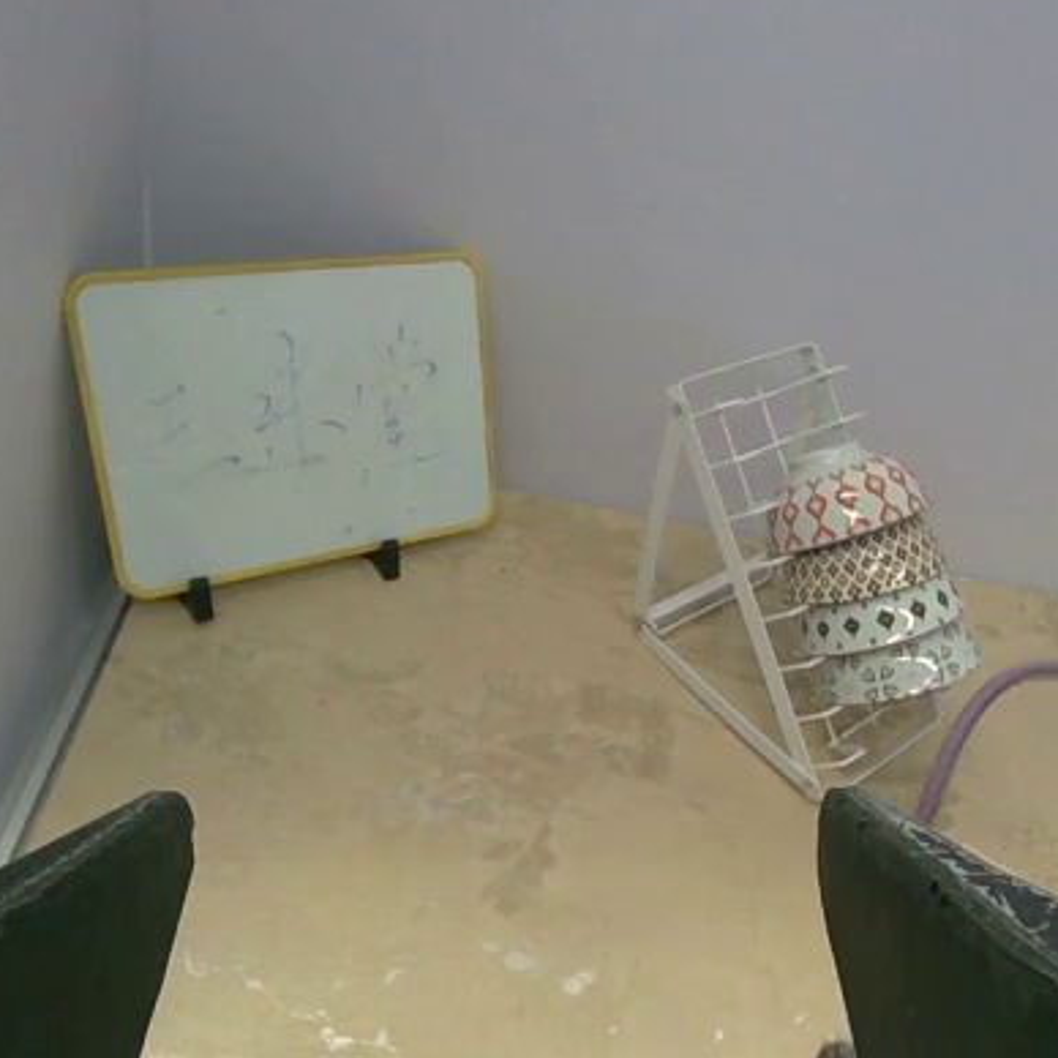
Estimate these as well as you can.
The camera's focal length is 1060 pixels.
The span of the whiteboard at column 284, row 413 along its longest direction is 29 centimetres.
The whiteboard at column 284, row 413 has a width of 21 centimetres.
